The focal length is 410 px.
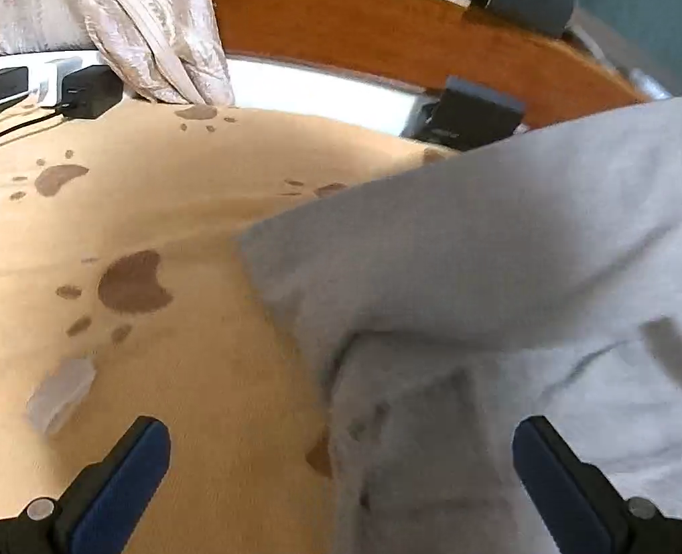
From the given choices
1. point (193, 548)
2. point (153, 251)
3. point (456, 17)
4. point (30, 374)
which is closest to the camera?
point (193, 548)

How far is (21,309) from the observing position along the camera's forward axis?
16.7cm

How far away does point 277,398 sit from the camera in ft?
0.573

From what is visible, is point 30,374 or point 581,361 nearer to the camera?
point 30,374

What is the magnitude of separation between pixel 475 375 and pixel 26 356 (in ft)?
0.735

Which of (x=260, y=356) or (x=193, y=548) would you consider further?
(x=260, y=356)

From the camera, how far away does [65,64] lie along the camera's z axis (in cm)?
28.9

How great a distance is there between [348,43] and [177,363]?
0.329 m

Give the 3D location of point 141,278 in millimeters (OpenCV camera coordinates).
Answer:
(-106, 0, 202)

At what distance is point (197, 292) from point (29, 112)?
0.982 ft

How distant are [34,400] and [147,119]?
0.900ft

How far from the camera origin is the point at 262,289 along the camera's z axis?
0.211 meters

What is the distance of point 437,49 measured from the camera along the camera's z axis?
0.352m

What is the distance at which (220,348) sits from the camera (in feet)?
0.609

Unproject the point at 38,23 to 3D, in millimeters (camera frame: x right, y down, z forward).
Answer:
(-308, -267, 277)

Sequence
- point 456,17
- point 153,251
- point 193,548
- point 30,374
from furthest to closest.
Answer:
point 456,17
point 153,251
point 30,374
point 193,548

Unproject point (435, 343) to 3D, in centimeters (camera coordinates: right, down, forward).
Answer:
(4.7, 3.2, 19.7)

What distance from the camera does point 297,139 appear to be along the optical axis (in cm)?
34.8

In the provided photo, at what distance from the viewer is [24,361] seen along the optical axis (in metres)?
0.149

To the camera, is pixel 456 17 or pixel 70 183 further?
pixel 456 17

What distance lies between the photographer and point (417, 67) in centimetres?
36.9

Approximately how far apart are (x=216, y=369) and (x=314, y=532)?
83mm

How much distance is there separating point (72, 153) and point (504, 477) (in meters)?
0.363
